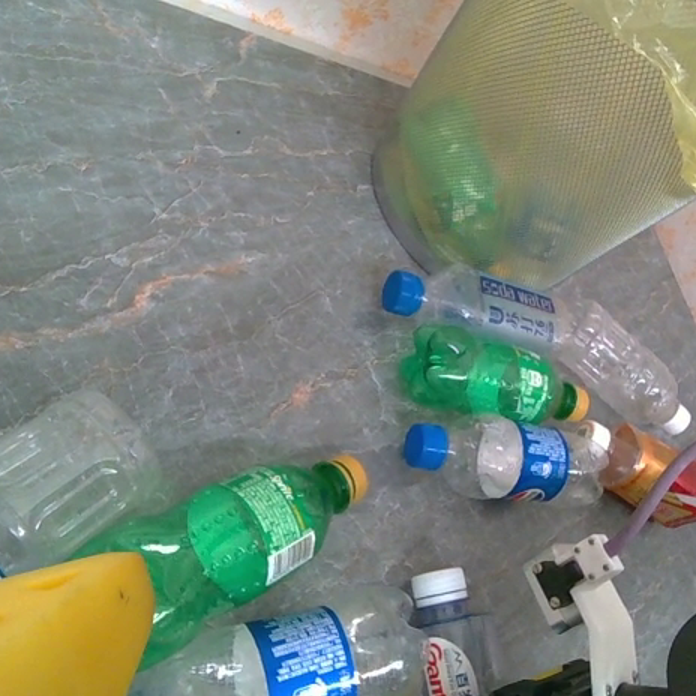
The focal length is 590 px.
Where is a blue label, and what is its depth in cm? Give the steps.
Pixel: (303, 648)
Edges: (267, 678), (353, 659)
Span in the image = √((353 − 267)² + (678 − 659)²) = 88 px
True span ≈ 4.0 cm
Depth = focal length × true span ÷ span in the image = 590 × 4.0 ÷ 88 = 26.8 cm
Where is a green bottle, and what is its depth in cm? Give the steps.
Pixel: (222, 546)
Edges: (206, 490), (264, 589)
Span in the image = √((264 − 206)² + (589 − 490)²) = 115 px
True span ≈ 5.4 cm
Depth = focal length × true span ÷ span in the image = 590 × 5.4 ÷ 115 = 27.7 cm
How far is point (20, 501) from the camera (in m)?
0.229
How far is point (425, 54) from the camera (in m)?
0.630
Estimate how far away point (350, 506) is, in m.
0.375
